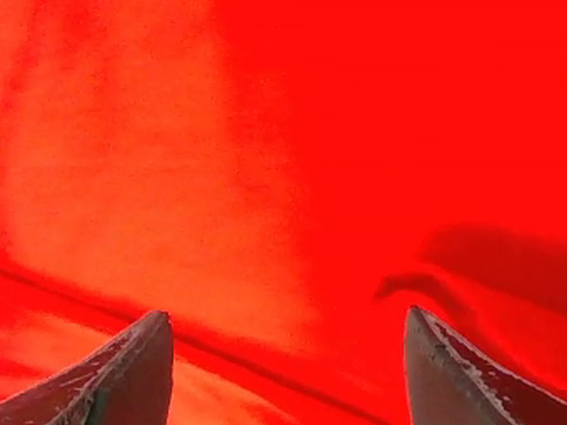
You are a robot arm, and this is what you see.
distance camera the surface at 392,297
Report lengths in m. It's 0.225 m away.
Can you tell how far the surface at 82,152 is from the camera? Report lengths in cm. Somewhere near 26.5 cm.
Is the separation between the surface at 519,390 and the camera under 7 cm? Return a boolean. False
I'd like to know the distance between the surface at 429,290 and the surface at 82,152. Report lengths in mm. Estimated: 147 mm.
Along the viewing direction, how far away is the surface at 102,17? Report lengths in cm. 23.3 cm or so.
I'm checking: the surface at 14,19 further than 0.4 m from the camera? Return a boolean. False
